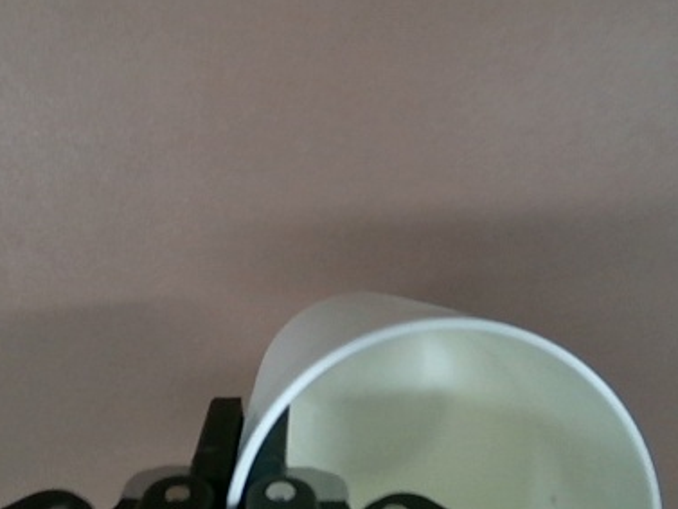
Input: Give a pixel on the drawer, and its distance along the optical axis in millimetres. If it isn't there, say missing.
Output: missing
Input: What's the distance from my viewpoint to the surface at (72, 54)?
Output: 278 mm
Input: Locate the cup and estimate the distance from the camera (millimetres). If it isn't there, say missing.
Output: (464, 455), 202 mm
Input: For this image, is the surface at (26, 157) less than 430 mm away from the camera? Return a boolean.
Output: true
